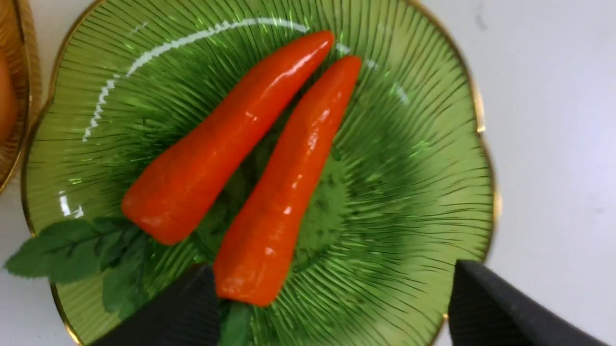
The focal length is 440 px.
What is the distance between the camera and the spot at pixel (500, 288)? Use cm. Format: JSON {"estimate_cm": 10}
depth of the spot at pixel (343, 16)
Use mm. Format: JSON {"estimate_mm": 216}
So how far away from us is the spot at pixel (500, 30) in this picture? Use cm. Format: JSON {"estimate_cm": 22}
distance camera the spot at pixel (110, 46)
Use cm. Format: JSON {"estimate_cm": 23}
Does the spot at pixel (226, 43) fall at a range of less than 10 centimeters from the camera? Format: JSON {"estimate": false}
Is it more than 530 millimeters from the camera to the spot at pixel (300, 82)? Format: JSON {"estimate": false}
